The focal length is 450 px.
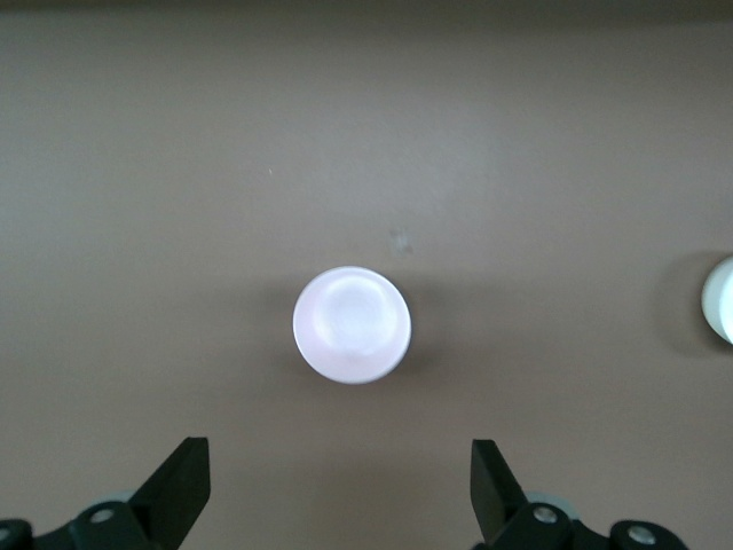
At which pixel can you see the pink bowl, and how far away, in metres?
(352, 323), 0.496 metres

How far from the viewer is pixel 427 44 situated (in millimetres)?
458

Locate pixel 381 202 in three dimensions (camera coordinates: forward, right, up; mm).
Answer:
(480, 13, 84)

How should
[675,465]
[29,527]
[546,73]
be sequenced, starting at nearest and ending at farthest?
[29,527]
[546,73]
[675,465]

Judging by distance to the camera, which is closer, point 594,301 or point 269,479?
point 594,301

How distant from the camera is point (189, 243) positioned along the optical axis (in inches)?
19.42

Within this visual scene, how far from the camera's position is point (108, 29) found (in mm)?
469

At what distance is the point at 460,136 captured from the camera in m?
0.47

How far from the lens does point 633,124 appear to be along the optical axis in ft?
1.51

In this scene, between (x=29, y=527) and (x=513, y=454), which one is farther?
(x=513, y=454)

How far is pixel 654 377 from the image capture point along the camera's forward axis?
49.0 cm

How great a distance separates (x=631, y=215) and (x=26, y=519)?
2.592 ft

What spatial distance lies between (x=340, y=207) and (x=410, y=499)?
0.35 meters

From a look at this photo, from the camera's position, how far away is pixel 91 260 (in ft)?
1.64

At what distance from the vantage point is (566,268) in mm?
480

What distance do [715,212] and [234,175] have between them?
516mm

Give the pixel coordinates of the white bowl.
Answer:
(722,299)

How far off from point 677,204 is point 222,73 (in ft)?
1.65

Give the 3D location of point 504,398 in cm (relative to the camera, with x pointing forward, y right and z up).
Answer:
(49.9, 15.2, -13.3)
